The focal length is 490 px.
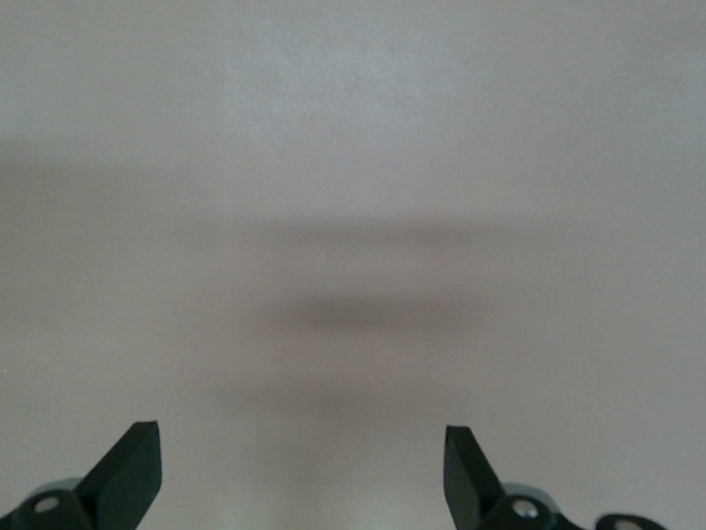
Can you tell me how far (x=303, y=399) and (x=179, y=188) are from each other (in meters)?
0.28

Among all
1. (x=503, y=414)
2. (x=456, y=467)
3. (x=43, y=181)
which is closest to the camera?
(x=456, y=467)

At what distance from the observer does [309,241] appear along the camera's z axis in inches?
21.14

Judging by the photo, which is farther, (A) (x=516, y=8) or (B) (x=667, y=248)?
(B) (x=667, y=248)

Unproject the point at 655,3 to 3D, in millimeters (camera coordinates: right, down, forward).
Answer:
(301, -261, 484)

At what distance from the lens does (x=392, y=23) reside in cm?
48.7

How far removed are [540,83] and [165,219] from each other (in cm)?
42.6

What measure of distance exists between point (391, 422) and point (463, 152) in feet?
1.07

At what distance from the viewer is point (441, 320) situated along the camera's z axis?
558mm

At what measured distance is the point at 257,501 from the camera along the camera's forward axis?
612 mm

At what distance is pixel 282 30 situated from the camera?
488 mm

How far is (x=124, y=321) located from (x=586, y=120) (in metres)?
0.56

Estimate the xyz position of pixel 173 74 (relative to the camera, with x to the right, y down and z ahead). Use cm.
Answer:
(-18.9, -20.0, 49.8)

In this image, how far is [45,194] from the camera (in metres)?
0.53

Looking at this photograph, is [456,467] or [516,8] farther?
[516,8]

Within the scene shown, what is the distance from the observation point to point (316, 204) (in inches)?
20.81

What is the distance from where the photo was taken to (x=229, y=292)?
55.1 cm

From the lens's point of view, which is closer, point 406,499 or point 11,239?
point 11,239

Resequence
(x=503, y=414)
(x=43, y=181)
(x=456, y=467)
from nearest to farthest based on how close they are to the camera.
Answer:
(x=456, y=467), (x=43, y=181), (x=503, y=414)

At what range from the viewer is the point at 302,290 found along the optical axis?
55.0 cm

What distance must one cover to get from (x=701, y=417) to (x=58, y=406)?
777mm

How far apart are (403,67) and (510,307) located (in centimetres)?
28.8

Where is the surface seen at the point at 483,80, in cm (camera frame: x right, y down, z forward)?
(13.5, -19.0, 50.0)
